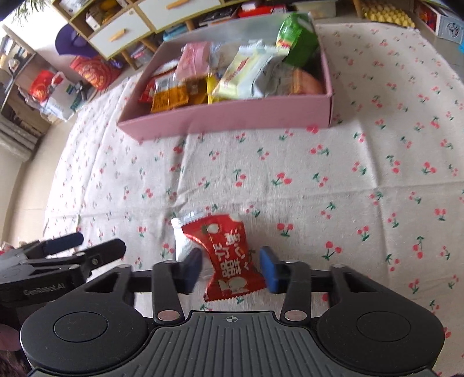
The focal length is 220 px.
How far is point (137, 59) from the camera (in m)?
1.02
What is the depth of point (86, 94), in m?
1.27
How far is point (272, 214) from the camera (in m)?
0.19
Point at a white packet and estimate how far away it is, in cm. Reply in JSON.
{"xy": [184, 241], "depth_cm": 15.2}
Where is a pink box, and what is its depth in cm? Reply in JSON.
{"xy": [226, 116], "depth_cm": 20.7}
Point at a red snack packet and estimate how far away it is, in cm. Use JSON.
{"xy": [228, 255], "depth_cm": 13.8}
